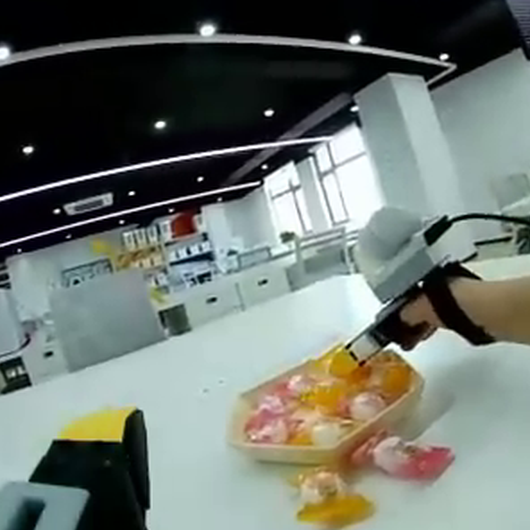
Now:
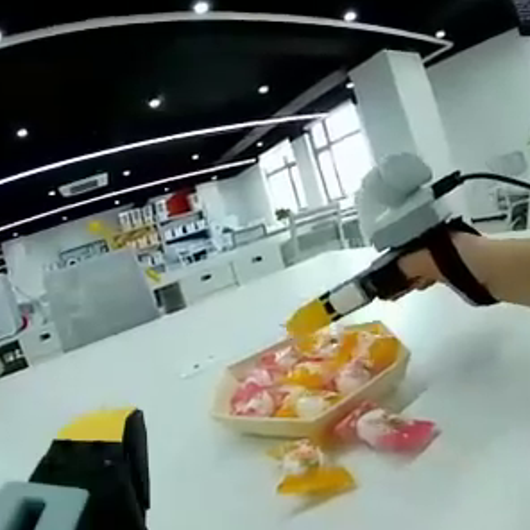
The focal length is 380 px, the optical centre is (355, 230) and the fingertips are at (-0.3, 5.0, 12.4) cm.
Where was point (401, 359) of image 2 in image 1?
[416, 386]
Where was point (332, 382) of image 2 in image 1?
[346, 409]
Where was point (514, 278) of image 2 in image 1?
[515, 318]
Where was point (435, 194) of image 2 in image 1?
[428, 241]
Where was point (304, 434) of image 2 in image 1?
[321, 461]
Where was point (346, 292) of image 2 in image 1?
[362, 343]
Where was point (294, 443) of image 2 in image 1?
[311, 470]
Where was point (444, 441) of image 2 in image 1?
[459, 467]
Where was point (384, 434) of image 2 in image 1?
[400, 461]
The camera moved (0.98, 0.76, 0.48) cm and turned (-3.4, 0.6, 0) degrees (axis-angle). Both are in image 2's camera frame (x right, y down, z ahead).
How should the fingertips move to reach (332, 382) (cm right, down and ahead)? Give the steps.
In image 1: (346, 409)
Lens distortion: too large to triangulate
Estimated depth ≈ 34.2 cm
Right of the camera ≈ -2.3 cm
Down from the camera ≈ 14.5 cm
From the fingertips = (right, down, depth) - fingertips = (-2.3, 14.5, 34.2) - (-0.3, 5.0, 12.4) = (-2.0, 9.5, 21.8) cm
Between the fingers? no
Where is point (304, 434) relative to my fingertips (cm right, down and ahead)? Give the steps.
In image 1: (321, 461)
Lens distortion: too large to triangulate
Estimated depth ≈ 27.3 cm
Right of the camera ≈ -4.2 cm
Down from the camera ≈ 16.4 cm
From the fingertips = (right, down, depth) - fingertips = (-4.2, 16.4, 27.3) - (-0.3, 5.0, 12.4) = (-3.9, 11.4, 14.9) cm
Between the fingers? no
